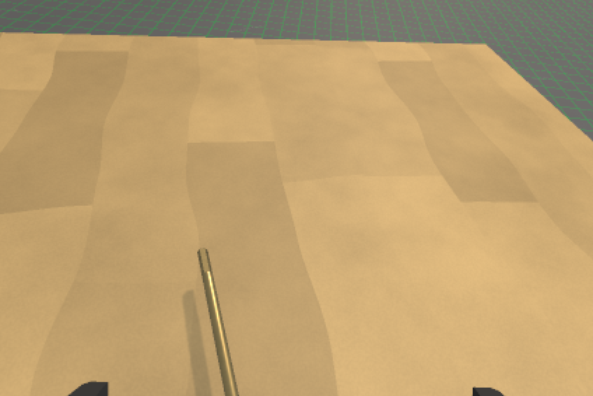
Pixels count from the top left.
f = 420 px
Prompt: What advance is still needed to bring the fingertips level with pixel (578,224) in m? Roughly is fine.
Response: 0.09

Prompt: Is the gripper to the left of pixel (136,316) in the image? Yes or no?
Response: No

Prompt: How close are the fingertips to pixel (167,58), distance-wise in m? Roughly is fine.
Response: 0.22

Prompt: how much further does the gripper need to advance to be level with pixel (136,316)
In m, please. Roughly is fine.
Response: 0.03

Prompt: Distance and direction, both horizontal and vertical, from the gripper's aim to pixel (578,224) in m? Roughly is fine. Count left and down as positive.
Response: -0.13, -0.01

